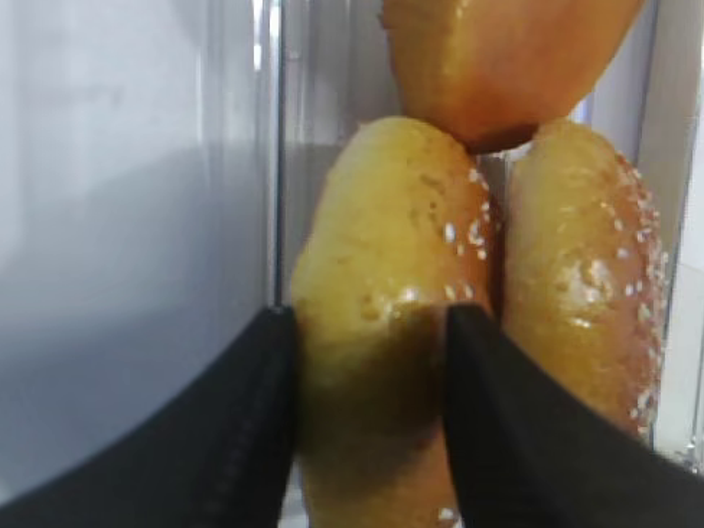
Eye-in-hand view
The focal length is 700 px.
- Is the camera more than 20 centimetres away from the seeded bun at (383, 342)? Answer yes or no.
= no
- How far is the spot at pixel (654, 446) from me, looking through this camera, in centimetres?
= 26.1
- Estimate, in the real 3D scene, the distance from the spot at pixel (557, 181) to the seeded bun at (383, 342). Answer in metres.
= 0.057
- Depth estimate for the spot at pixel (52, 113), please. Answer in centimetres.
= 15.2
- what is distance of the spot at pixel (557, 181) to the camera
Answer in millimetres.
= 146
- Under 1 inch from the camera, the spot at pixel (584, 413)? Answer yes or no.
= no
